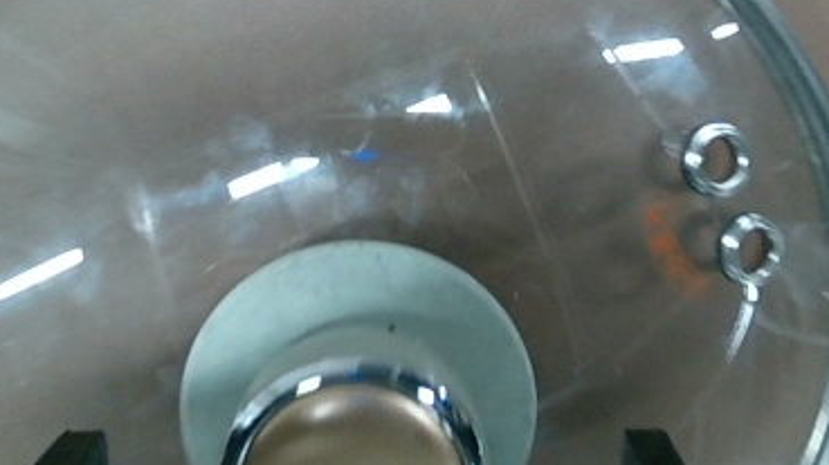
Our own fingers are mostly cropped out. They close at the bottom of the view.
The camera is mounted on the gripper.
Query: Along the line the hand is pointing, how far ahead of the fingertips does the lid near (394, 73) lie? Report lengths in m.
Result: 0.038
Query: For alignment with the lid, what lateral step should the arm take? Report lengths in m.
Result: 0.004 to the right
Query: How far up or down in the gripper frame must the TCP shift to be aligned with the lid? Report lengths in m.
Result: 0.070 up
